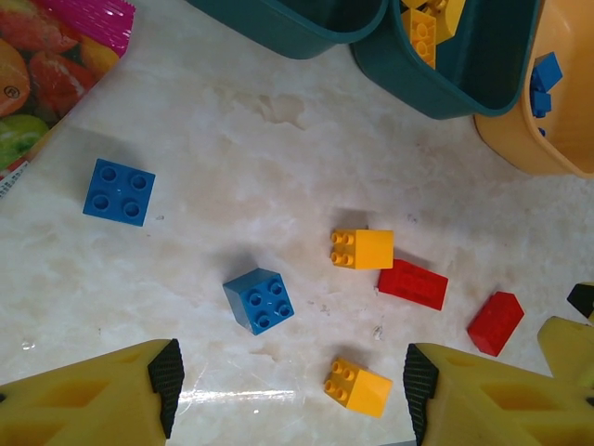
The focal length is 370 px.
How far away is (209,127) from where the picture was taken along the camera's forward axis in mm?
265

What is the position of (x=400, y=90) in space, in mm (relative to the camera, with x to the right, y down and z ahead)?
(96, -119, 319)

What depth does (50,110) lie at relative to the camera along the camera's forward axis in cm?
19.4

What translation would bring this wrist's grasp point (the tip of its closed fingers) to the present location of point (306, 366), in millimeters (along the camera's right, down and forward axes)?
(12, 82, 207)

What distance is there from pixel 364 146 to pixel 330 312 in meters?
0.150

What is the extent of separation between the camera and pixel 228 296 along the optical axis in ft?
0.869

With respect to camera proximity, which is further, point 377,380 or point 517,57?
point 517,57

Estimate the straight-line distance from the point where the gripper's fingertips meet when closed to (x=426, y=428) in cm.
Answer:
3.4

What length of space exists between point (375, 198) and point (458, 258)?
0.413 ft

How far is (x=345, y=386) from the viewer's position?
290mm

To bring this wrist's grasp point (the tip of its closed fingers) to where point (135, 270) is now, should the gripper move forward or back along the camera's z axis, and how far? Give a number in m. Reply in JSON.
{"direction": "forward", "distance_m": 0.149}

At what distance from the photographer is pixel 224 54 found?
27.0 cm

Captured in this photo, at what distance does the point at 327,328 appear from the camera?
0.310 meters

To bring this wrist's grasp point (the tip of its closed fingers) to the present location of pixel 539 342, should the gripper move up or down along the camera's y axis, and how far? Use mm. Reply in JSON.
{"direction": "down", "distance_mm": 26}

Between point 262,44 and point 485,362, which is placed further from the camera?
point 262,44

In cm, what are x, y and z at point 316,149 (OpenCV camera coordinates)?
(2.2, -6.4, 30.6)

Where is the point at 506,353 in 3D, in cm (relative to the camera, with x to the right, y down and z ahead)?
(25.1, 14.9, 42.2)

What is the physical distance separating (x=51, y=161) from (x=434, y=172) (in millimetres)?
327

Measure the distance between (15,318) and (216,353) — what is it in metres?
0.127

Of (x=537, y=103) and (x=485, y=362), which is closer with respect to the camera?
(x=485, y=362)

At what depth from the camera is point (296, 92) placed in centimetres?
29.8

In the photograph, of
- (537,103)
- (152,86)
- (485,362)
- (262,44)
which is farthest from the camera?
(537,103)

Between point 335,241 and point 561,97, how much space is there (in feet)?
1.269

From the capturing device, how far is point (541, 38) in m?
0.447

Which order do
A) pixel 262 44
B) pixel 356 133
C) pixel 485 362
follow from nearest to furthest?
pixel 485 362
pixel 262 44
pixel 356 133

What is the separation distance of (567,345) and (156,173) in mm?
254

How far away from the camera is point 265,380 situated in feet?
0.935
